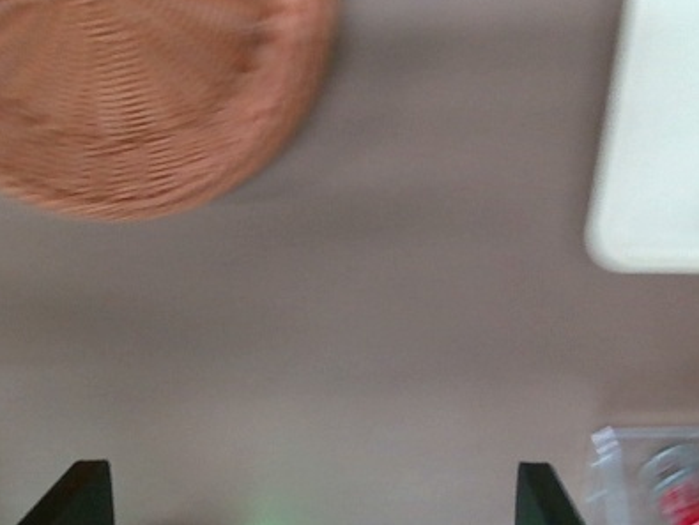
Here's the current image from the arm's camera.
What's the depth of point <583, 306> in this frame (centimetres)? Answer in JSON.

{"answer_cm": 52.5}

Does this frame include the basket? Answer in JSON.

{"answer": true}

